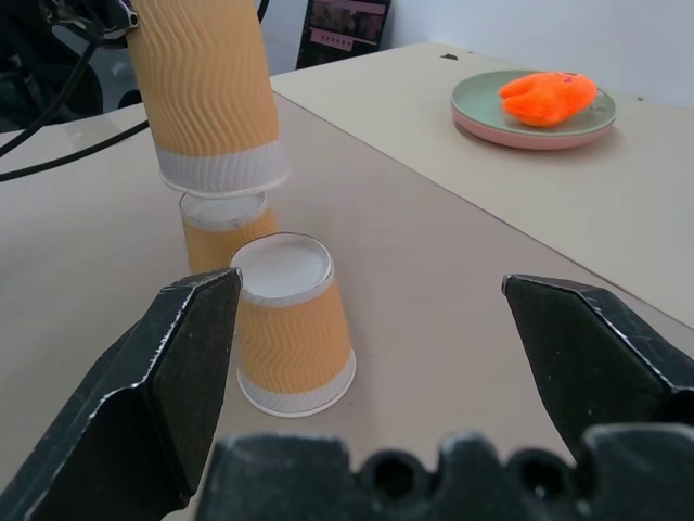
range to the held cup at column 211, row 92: 19 cm
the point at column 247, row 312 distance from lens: 21 cm
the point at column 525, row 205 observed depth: 41 cm
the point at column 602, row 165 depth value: 47 cm
